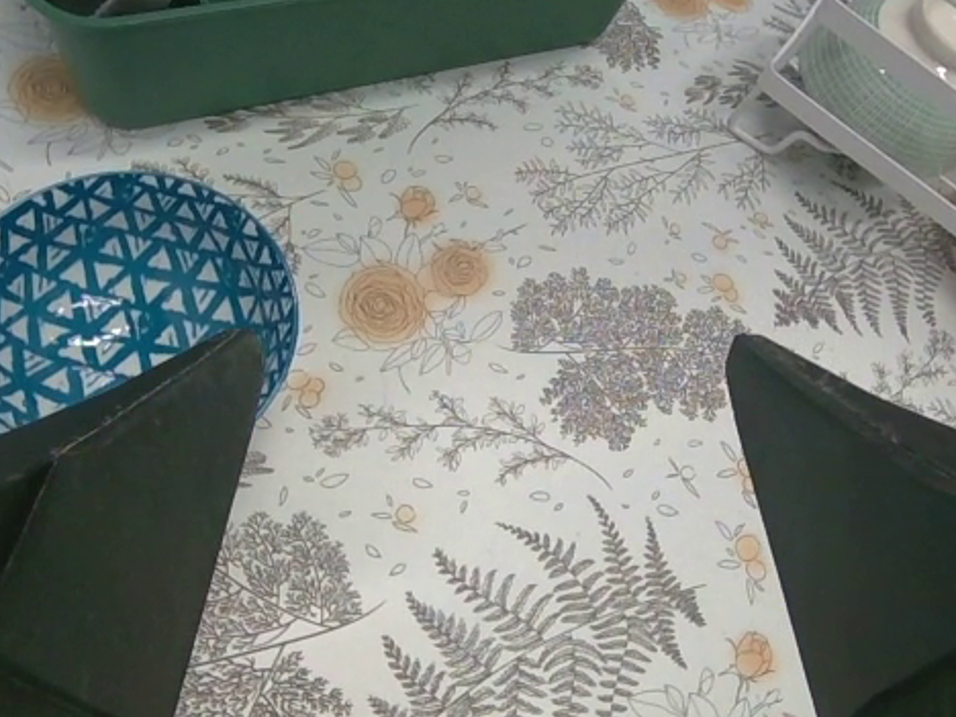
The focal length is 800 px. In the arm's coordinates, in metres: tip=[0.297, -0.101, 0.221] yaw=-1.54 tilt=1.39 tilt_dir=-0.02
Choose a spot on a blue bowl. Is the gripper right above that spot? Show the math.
Blue bowl: pixel (111, 297)
Spot straight below the gripper: (356, 536)
Offset right in the picture ≈ -0.109 m
Offset up in the picture ≈ 0.082 m
Picture right, in the arm's axes = (cos(yaw), sin(yaw)) = (cos(-1.54), sin(-1.54)) = (0.031, -1.000)
Picture up, in the arm's axes = (-sin(yaw), cos(yaw)) = (1.000, 0.031)
Move = offset right * picture right + offset up * picture up = -0.109 * (0.031, -1.000) + 0.082 * (1.000, 0.031) = (0.079, 0.112) m
Target = tip + move = (0.297, -0.101) + (0.079, 0.112) = (0.376, 0.011) m
Distance to move = sqrt(0.079^2 + 0.112^2) = 0.137 m
Lined up (within 0.02 m)? 0.137 >= 0.02, so no
